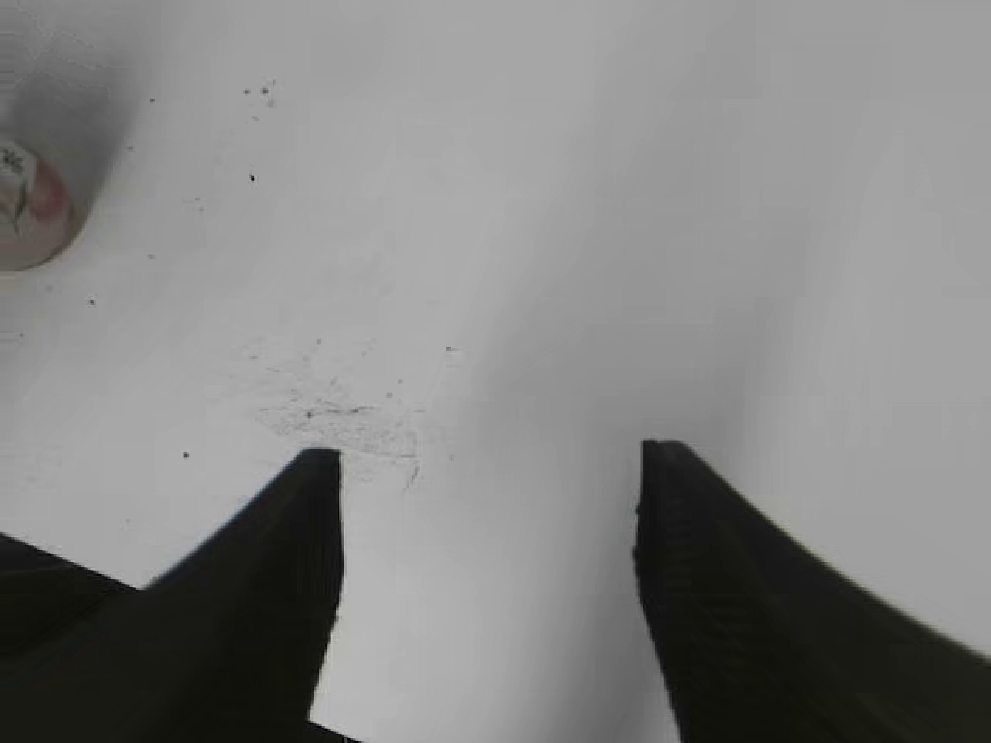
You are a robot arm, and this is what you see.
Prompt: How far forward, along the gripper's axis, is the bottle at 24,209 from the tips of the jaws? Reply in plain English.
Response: Along the tool axis, the bottle at 24,209 sits beyond the tool tip by 257 mm.

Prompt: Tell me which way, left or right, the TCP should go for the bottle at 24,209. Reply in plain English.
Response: Aligning the TCP with the bottle at 24,209 requires a shift to the left.

